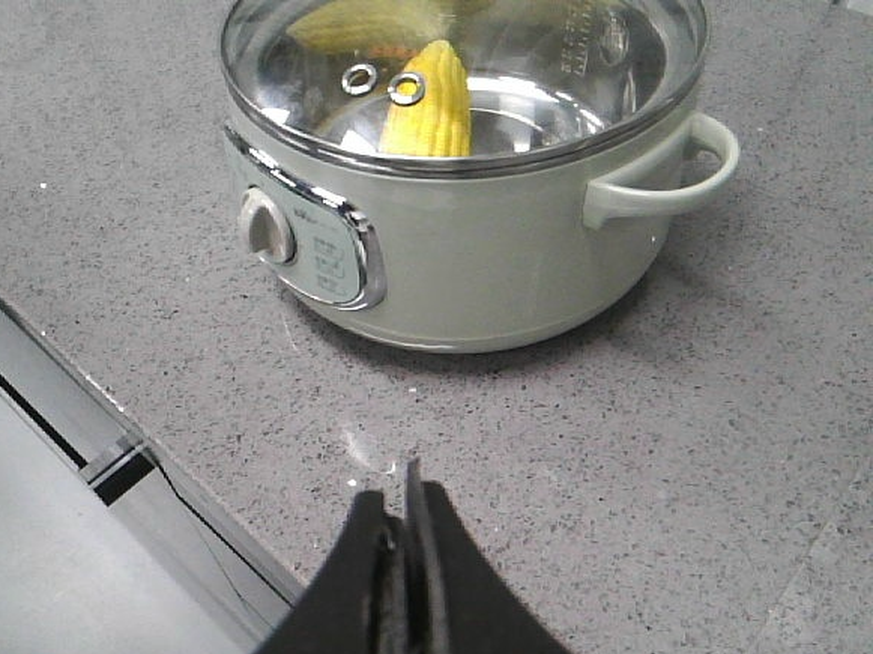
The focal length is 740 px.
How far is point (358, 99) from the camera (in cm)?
45.1
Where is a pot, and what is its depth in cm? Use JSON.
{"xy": [457, 169], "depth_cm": 30.1}
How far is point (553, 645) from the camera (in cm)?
7.3
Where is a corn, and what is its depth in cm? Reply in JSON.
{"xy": [343, 26], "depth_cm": 44.2}
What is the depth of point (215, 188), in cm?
52.7
